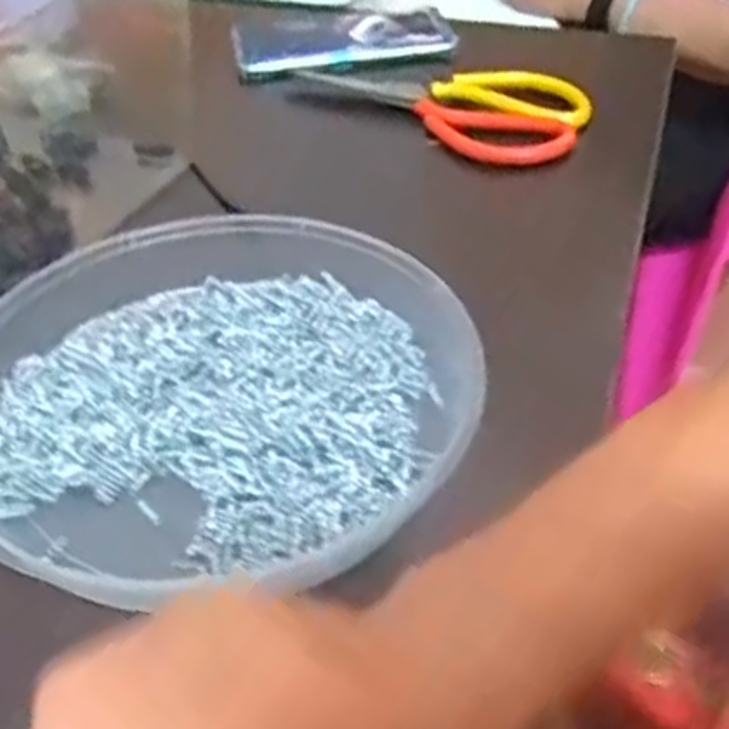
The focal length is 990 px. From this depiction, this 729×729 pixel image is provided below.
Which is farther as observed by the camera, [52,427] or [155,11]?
[155,11]

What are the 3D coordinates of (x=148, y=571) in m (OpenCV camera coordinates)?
(-0.087, 0.083, 0.398)

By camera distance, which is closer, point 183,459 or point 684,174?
point 183,459

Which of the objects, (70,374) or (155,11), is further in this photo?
(155,11)

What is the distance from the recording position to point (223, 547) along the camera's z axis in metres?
0.401

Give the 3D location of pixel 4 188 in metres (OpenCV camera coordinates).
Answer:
(-0.226, -0.111, 0.627)

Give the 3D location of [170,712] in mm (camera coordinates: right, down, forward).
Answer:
(-39, 71, 202)

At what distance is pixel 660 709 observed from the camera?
0.687m

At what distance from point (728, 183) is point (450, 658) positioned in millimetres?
939

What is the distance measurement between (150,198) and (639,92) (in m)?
0.396

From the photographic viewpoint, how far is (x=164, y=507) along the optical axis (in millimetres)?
420

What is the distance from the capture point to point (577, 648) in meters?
0.261

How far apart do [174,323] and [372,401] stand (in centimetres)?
12.1

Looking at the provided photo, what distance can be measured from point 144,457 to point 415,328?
0.145m

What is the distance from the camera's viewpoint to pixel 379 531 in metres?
0.392

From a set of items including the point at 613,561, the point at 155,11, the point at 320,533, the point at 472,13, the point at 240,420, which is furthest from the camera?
the point at 472,13

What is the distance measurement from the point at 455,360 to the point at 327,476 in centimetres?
8.8

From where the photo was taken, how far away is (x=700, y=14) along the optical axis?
973 millimetres

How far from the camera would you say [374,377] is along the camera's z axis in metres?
0.466

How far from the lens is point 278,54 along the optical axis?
762 mm

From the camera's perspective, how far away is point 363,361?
1.549 feet

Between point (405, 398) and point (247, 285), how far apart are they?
0.115m

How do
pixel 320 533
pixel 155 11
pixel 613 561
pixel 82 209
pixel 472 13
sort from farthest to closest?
pixel 472 13 → pixel 155 11 → pixel 82 209 → pixel 320 533 → pixel 613 561
